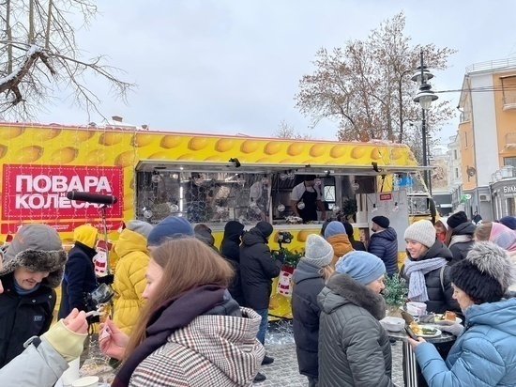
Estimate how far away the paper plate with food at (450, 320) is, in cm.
295.3
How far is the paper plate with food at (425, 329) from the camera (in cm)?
272.7
